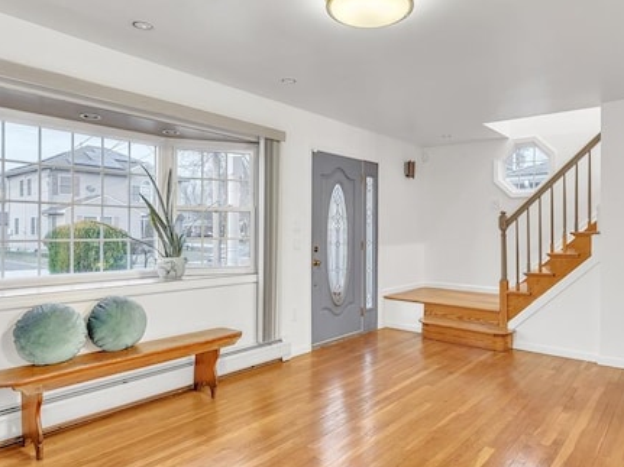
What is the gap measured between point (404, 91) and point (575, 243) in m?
2.33

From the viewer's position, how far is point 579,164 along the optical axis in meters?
5.06

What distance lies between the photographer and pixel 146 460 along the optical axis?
2.55 meters

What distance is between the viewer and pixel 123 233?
12.6ft

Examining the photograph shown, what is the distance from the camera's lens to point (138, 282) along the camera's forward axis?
3.58 meters

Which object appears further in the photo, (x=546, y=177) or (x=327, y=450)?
(x=546, y=177)

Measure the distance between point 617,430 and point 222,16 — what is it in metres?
3.48

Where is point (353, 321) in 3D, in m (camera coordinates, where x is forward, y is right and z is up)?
(5.32, 0.50, -1.04)

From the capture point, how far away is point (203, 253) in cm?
420

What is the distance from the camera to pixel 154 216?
3.74 meters

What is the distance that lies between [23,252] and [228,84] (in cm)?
196

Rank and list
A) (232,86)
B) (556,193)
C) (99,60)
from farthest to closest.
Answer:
(556,193) → (232,86) → (99,60)

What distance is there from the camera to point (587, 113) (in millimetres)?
5130

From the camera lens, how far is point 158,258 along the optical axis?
3939 millimetres

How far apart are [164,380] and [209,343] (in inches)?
18.5

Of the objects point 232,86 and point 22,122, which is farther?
point 232,86

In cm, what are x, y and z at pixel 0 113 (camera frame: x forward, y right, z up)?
(315, -203, 79)

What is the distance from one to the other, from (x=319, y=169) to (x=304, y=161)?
257mm

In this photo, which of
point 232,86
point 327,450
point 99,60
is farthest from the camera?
point 232,86

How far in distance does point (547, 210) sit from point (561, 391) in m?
2.61

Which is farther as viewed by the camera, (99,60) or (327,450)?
(99,60)

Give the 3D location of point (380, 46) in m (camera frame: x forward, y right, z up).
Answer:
(2.94, 0.45, 1.21)

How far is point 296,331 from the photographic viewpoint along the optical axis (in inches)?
179
